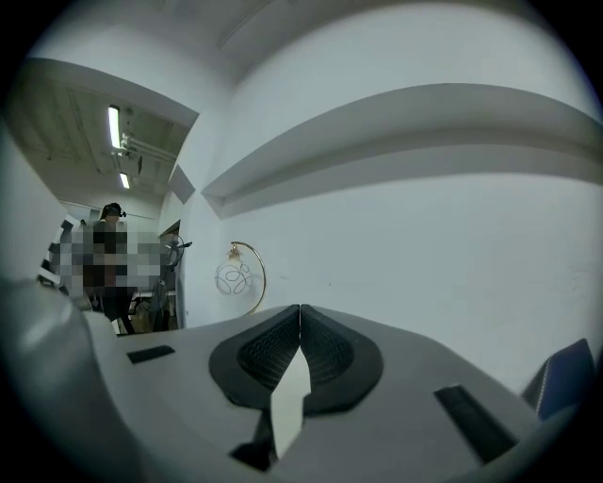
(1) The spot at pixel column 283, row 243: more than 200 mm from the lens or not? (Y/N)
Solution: Y
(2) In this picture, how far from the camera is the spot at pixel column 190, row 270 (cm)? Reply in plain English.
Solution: The distance between the lens and the spot at pixel column 190, row 270 is 67.3 cm.
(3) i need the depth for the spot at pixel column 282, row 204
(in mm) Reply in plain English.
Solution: The estimated depth of the spot at pixel column 282, row 204 from the camera is 542 mm.
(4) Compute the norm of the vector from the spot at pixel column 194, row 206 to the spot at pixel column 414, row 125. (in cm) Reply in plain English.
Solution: Measured point to point, the spot at pixel column 194, row 206 and the spot at pixel column 414, row 125 are 105.1 cm apart.
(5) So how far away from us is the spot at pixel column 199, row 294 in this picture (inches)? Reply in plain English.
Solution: The z-distance from the camera to the spot at pixel column 199, row 294 is 27.2 in.
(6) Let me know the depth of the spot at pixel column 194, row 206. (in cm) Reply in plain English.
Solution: The spot at pixel column 194, row 206 lies at roughly 70.8 cm from the camera.
